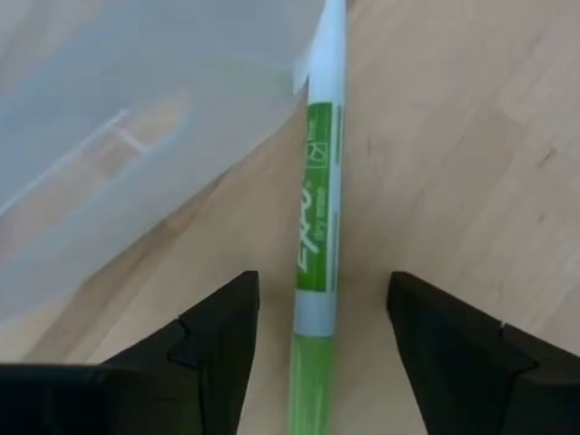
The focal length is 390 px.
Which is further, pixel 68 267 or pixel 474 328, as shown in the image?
pixel 68 267

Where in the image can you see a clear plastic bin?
(70, 158)

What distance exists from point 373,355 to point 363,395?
1.2 centimetres

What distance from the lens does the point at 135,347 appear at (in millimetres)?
62

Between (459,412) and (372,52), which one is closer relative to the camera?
(459,412)

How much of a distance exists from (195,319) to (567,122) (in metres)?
0.117

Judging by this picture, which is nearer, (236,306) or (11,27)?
(236,306)

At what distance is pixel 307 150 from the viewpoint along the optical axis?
11.0 centimetres

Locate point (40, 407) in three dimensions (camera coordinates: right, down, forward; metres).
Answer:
(-0.023, 0.017, 0.034)

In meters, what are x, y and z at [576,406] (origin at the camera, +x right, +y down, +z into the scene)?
(0.035, 0.023, 0.049)

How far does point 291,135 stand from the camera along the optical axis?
11.4 centimetres

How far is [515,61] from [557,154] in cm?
3.0

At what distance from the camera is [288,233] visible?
11.4cm

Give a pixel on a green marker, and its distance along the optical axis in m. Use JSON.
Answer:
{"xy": [317, 243], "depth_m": 0.108}

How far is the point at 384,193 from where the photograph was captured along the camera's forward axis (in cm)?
11.5

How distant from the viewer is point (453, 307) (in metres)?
0.082

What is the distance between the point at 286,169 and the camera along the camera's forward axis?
114 millimetres

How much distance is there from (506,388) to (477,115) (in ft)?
0.270

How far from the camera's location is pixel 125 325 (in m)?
0.114
